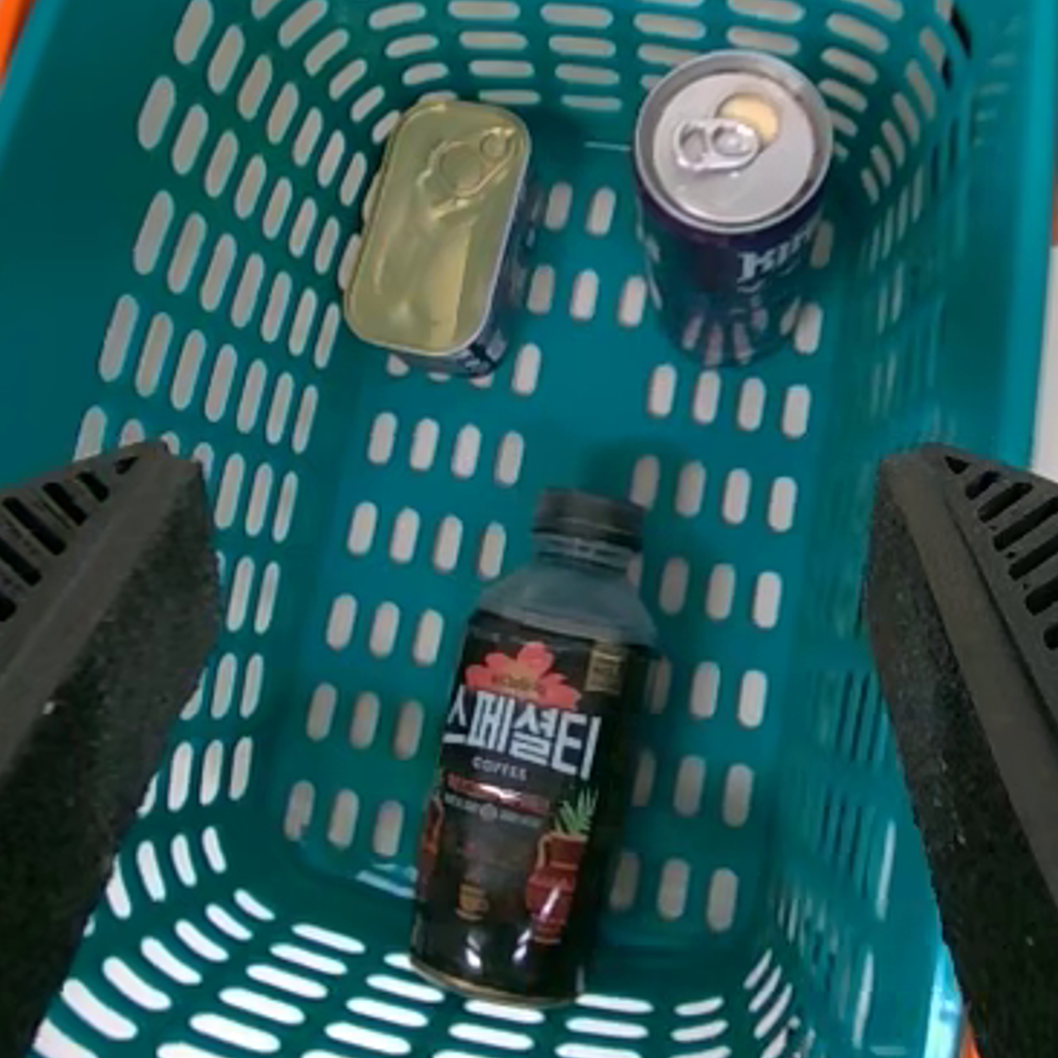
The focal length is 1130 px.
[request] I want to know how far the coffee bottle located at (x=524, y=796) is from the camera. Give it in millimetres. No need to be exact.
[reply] About 359 mm from the camera.
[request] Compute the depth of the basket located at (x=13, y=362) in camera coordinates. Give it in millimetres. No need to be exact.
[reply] Maybe 288 mm.
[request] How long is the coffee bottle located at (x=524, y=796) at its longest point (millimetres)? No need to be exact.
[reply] About 160 mm.
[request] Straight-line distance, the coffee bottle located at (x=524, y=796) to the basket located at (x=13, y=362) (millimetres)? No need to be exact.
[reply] Close to 200 mm.
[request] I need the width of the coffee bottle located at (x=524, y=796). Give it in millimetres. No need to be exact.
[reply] 61 mm
